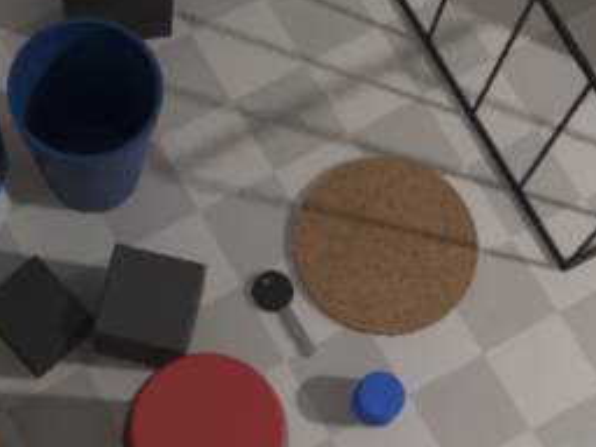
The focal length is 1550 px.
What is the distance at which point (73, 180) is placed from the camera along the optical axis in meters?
0.794

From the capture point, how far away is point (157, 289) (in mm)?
803

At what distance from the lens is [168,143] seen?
88.3cm

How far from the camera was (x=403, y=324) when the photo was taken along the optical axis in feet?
2.814

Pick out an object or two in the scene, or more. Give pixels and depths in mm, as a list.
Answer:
- coaster (385,245): 871 mm

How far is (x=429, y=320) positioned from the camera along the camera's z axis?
0.860 m

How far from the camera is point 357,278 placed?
0.864 m

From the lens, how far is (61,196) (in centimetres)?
84.6

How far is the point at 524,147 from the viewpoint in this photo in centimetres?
90.2

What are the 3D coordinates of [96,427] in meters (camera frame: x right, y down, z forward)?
(-0.109, 0.110, 0.827)
